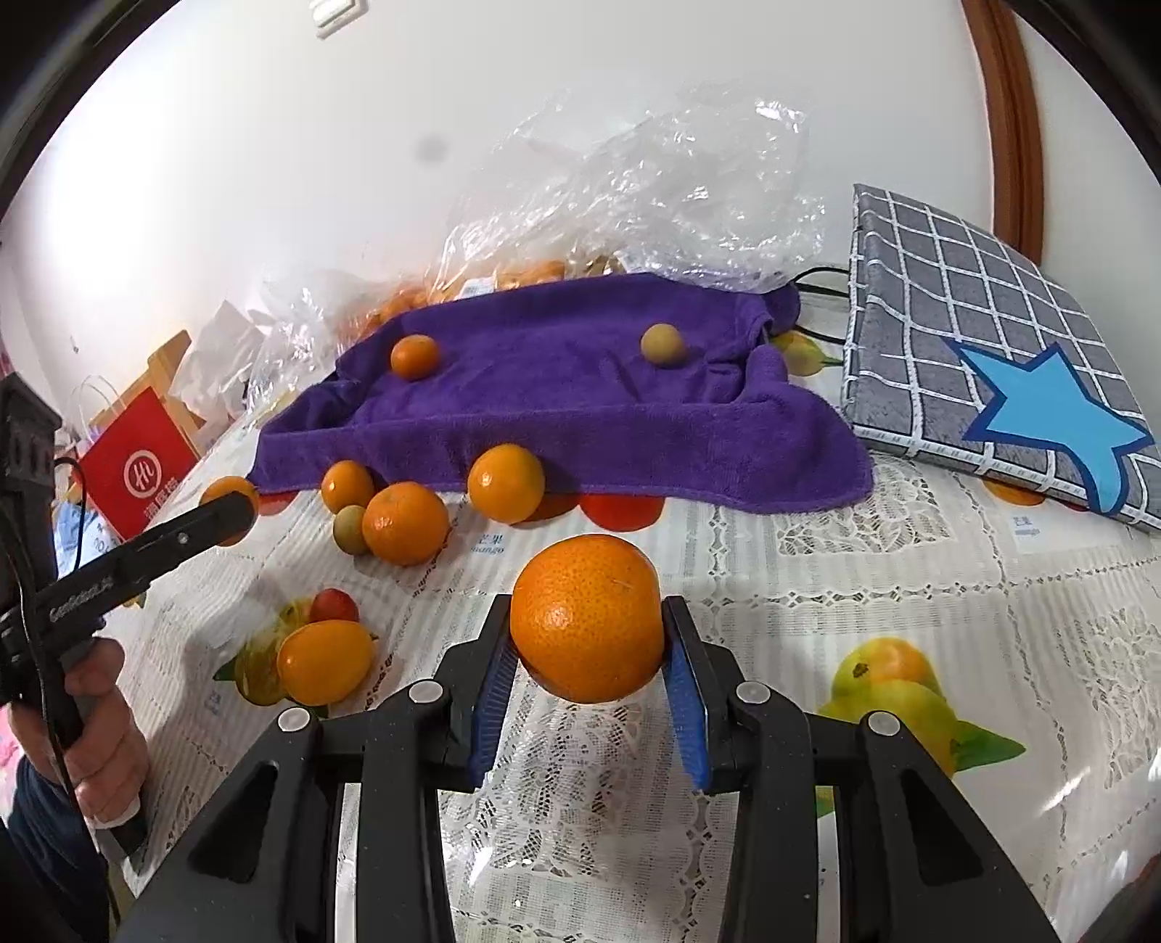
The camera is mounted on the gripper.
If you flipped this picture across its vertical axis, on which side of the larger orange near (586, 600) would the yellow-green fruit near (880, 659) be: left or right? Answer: Left
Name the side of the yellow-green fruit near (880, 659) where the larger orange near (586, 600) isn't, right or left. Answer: Right
